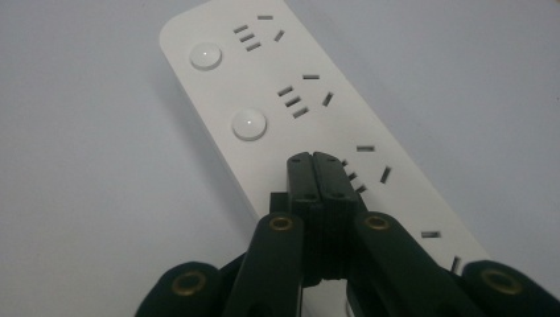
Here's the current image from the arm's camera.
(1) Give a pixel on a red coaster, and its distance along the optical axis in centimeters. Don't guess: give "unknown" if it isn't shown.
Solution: unknown
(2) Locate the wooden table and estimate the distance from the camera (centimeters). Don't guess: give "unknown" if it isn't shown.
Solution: unknown
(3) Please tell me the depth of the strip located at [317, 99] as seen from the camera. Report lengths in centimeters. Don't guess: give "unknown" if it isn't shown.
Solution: 12.9 cm
